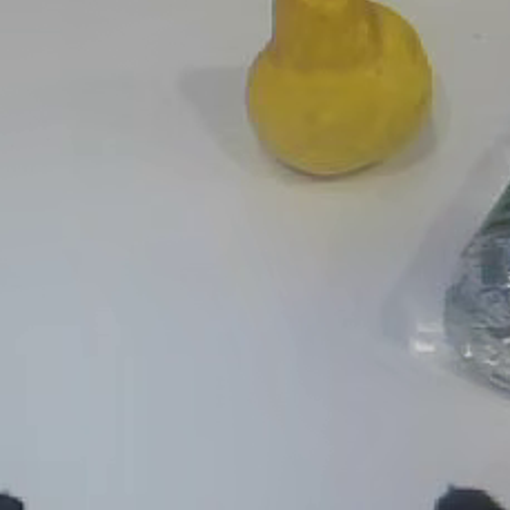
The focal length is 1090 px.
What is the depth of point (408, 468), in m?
0.376
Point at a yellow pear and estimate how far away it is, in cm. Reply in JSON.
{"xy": [341, 79], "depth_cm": 41.9}
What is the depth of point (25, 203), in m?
0.454
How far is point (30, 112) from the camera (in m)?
0.487
